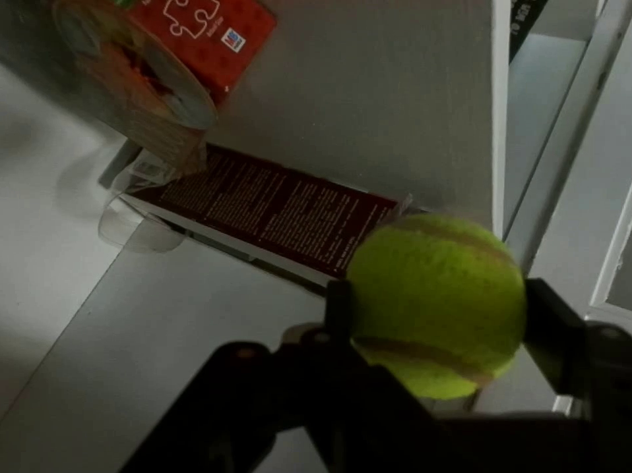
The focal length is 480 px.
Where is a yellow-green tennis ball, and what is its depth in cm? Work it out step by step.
Position in the image: (433, 271)
Opposite edges: (431, 214), (444, 398)
Size in pixels = √((444 - 431)² + (398 - 214)²) = 184 px
Physical size ≈ 5.9 cm
Distance = focal length × physical size / size in pixels = 480 × 5.9 / 184 = 15.4 cm
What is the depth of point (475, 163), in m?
0.300
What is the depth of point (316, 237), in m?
0.395
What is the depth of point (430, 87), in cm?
25.9
